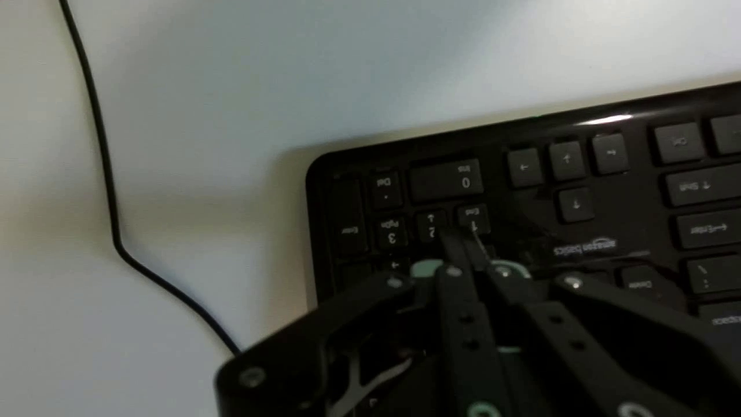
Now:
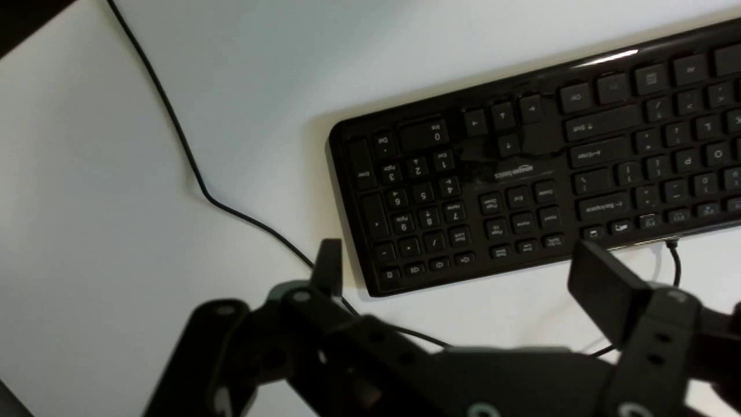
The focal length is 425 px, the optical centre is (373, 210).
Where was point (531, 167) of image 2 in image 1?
[613, 242]
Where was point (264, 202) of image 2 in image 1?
[200, 267]
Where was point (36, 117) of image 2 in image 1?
out of view
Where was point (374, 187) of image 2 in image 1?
[363, 253]
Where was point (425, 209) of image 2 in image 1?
hidden
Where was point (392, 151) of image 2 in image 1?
[397, 199]
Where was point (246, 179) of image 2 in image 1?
[181, 230]
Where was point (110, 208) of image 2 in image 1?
out of view
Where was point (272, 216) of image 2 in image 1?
[208, 290]
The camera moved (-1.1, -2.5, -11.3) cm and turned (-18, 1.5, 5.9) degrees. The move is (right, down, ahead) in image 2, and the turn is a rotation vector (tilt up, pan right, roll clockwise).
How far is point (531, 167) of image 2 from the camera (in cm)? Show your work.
Same point in image 1: (613, 242)
Lens distortion: small
Without the rotation = (613, 242) rotated by (18, -1.5, -5.9) degrees = (602, 82)
Parallax in y = 82 - 167 = -85 px
Pixels from centre = 82 - 210 = -128 px
Depth = (focal length × move down - pixels from centre × move ahead) / parallax = (425 × (-2.5) - (-128) × (-11.3)) / (-85) = (-1062.5 - 1446.4) / (-85) = -2508.9 / (-85) = 29.5 cm
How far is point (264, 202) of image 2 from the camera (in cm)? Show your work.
Same point in image 1: (200, 267)
Lens distortion: small
Without the rotation = (200, 267) rotated by (18, -1.5, -5.9) degrees = (187, 151)
Parallax in x = 187 - 264 = -77 px
Pixels from centre = 187 - 373 = -186 px
Depth = (focal length × move right - pixels from centre × move ahead) / parallax = (425 × (-1.1) - (-186) × (-11.3)) / (-77) = (-467.5 - 2101.8) / (-77) = -2569.3 / (-77) = 33.4 cm
